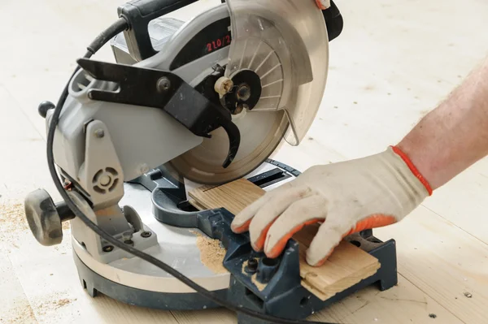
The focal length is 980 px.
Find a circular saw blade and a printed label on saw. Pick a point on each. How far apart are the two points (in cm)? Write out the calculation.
Circular saw blade: pixel (247, 121), depth ≈ 106.5 cm
Printed label on saw: pixel (204, 43), depth ≈ 97.4 cm
Offset in the image plane ≈ 8.5 cm
Depth offset = 106.5 - 97.4 = 9.1 cm
Distance = √(offset in the image plane² + depth offset²) = √(8.5² + 9.1²) = 12.5 cm
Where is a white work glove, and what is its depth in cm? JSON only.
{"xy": [334, 203], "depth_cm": 94.7}
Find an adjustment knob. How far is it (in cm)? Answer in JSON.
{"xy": [45, 217], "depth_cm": 95.3}
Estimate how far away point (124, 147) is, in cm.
94.8
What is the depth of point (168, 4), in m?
0.973
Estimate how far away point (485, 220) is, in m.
1.128
